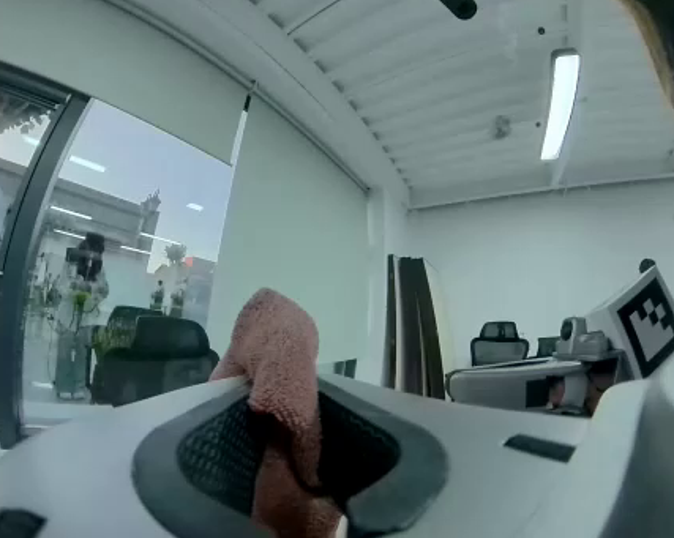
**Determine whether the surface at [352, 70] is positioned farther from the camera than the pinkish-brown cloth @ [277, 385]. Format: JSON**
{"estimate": true}

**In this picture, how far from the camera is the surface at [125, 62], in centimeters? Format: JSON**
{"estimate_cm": 62.6}

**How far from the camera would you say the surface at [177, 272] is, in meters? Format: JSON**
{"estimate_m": 1.019}

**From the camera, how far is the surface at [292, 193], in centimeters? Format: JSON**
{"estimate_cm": 165.6}

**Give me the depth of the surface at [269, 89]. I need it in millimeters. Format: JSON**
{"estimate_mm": 1413}

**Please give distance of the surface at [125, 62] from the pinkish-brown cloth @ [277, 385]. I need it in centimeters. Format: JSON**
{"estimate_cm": 152.6}

